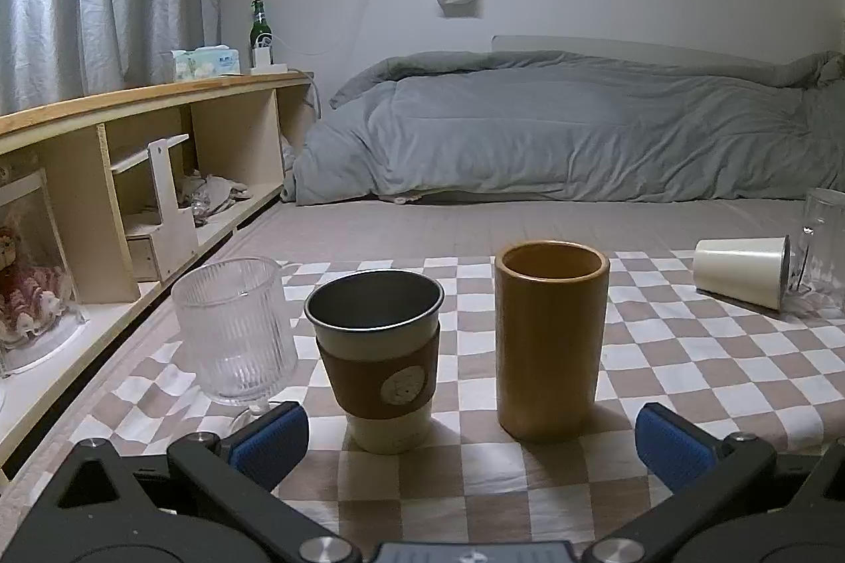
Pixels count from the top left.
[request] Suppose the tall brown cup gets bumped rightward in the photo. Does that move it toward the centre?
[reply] no
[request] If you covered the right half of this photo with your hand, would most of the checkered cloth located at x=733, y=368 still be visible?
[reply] no
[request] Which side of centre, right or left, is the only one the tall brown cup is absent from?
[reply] left
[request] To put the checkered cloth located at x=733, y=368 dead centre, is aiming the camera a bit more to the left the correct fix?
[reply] no
